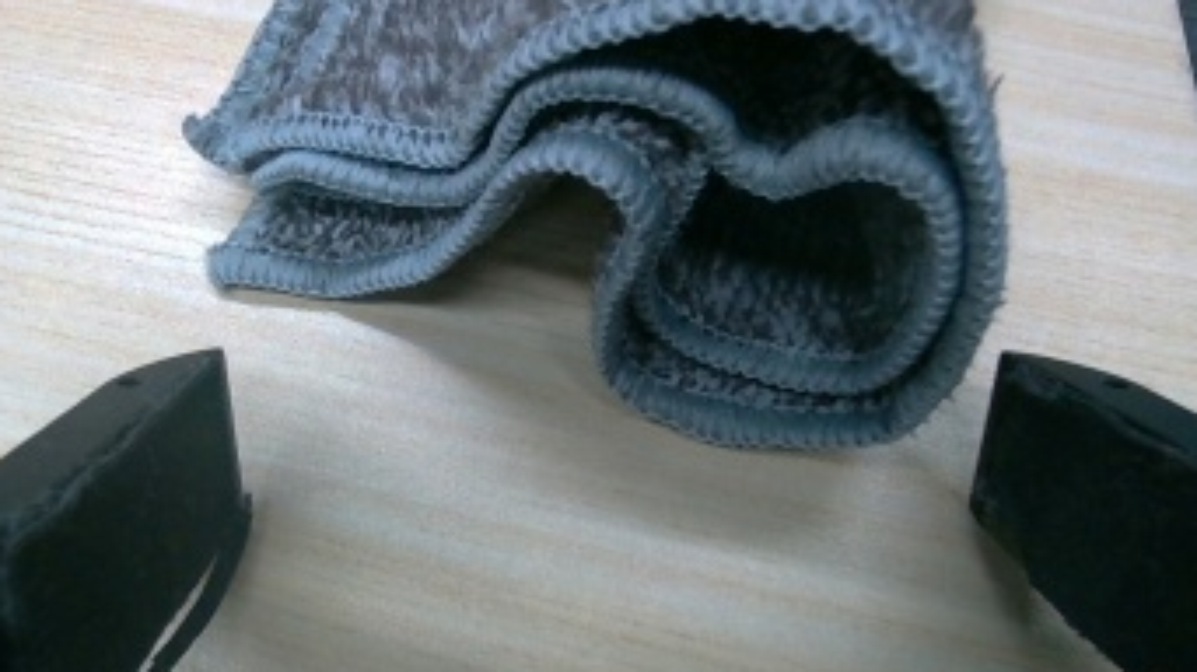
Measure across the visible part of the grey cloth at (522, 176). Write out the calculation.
Actual span ~ 8.1 cm
Edges: (250, 176), (1002, 176)
Span in the image = 1002 - 250 = 752 px
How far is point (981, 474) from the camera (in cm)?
9.4
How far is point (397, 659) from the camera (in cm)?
8.8
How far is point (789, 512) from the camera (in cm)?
9.6
